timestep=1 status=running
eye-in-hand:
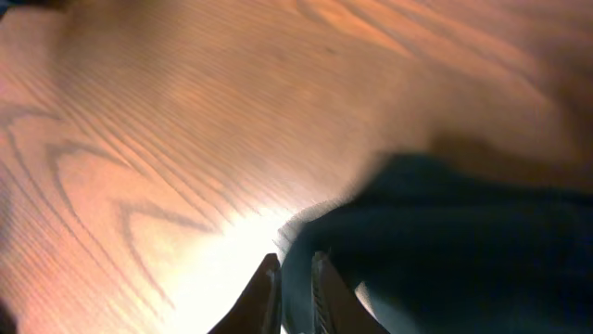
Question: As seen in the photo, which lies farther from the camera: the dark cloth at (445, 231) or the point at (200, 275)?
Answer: The point at (200, 275).

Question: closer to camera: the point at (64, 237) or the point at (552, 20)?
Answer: The point at (552, 20).

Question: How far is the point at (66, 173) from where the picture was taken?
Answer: 29.4 cm.

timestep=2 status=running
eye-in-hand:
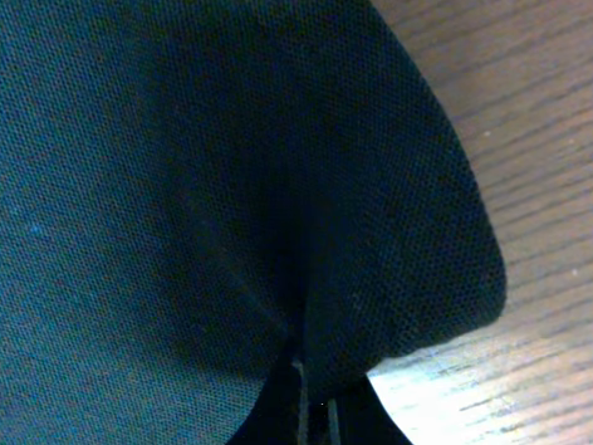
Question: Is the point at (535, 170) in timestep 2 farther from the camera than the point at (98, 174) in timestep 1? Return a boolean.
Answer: False

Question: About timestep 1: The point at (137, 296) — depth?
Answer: 25.3 cm.

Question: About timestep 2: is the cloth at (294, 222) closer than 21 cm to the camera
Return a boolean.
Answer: True

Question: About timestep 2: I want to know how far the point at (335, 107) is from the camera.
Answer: 7.7 cm.

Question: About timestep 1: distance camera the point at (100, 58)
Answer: 30.0 cm.

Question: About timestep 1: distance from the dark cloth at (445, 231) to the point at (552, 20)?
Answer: 14.9 cm.

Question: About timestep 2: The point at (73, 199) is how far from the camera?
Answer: 8.9 cm.

